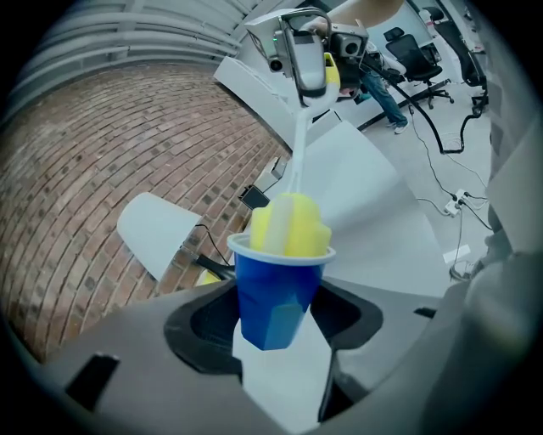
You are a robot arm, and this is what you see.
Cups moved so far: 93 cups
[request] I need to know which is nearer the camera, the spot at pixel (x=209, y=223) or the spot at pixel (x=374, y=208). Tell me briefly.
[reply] Going with the spot at pixel (x=374, y=208).
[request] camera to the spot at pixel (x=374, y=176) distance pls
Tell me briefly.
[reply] It's roughly 0.228 m from the lens.
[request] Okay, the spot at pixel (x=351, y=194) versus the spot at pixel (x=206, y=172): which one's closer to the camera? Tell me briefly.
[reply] Pretty sure it's the spot at pixel (x=351, y=194).
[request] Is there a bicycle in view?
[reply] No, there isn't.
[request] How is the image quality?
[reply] It is a wide fisheye view with dark corners, and it looks slightly soft.
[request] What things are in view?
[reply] A blue cup with a yellow object in it, gripper jaws, a white lampshade-like object, a brick-patterned surface, office chairs, cables and a person in the background.
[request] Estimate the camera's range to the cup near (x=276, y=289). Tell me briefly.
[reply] 0.060 m, roughly.
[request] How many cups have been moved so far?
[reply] 93 cups
